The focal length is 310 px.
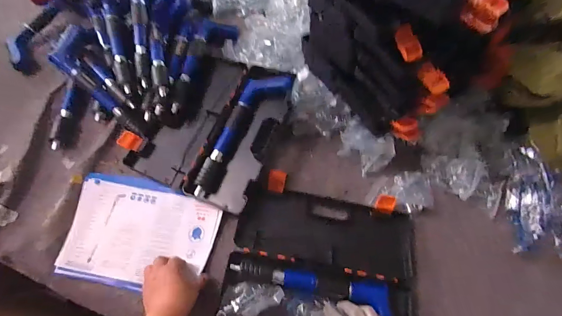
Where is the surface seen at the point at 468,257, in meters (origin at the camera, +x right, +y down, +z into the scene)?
(0.371, 0.197, 0.607)

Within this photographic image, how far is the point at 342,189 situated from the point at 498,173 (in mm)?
365

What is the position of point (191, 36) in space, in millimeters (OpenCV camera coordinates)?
(-228, -311, 783)

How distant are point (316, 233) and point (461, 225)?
12.43 inches

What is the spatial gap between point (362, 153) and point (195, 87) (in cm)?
41.4

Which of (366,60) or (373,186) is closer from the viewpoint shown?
(366,60)

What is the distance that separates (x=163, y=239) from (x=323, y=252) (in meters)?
0.316

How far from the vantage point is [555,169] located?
27.10 inches

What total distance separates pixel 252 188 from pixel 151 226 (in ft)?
0.710

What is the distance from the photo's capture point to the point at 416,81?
1.743ft

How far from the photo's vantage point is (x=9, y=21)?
108.0cm

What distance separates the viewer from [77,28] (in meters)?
0.731

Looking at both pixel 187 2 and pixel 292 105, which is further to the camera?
pixel 187 2

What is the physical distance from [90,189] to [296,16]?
65.2cm

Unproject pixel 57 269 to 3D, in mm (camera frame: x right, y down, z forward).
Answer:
(-408, 203, 559)

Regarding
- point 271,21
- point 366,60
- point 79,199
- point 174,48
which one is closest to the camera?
point 366,60

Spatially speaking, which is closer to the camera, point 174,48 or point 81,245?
point 81,245

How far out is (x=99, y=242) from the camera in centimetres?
60.0

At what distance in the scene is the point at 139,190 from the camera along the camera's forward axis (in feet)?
2.127

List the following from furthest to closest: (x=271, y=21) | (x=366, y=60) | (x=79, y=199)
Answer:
(x=271, y=21)
(x=79, y=199)
(x=366, y=60)

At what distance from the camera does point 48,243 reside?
1.928 feet

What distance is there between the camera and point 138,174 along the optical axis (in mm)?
662

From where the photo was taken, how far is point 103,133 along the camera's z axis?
28.24 inches
